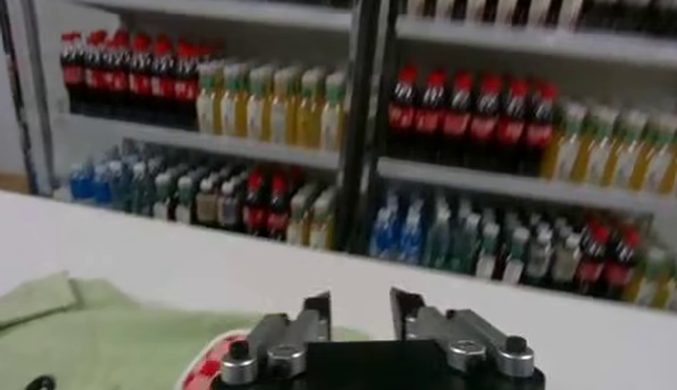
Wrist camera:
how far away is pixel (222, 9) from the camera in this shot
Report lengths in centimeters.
110.9 cm, roughly.
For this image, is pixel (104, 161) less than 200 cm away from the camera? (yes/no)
yes
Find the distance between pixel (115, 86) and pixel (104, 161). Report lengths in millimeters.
~284 mm
